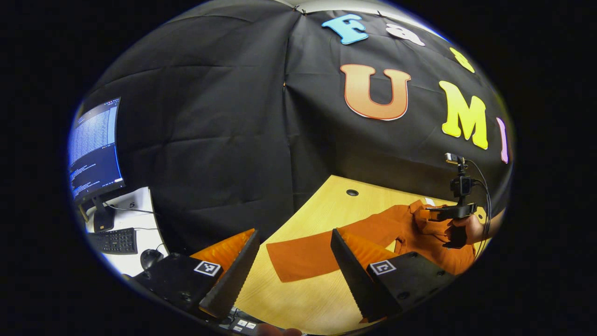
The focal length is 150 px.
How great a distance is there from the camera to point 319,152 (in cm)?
73.2

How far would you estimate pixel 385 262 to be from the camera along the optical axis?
0.216 feet

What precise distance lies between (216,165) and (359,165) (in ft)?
2.123

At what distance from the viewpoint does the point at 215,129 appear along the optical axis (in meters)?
0.543

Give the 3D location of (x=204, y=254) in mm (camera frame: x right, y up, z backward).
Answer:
(-71, -72, -82)

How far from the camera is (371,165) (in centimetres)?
61.8

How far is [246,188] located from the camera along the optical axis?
2.204 ft

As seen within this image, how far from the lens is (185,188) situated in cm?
52.7

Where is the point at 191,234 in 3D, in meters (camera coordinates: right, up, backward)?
(-0.546, -0.373, -0.568)

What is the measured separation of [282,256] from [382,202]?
437 millimetres

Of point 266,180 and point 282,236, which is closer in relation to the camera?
point 282,236

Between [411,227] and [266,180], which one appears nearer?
[411,227]

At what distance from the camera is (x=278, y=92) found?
629 millimetres

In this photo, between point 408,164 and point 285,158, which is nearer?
point 408,164

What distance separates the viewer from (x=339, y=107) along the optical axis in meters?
0.572

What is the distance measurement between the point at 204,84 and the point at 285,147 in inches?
20.94

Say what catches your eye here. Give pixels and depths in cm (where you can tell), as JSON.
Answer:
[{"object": "garment", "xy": [420, 233]}, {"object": "keyboard", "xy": [114, 241]}, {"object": "mouse", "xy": [149, 257]}, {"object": "sleeve", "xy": [302, 257], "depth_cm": 28.4}, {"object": "monitor", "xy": [93, 149]}, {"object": "white desk", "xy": [139, 218]}]

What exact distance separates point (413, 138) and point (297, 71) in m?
0.643
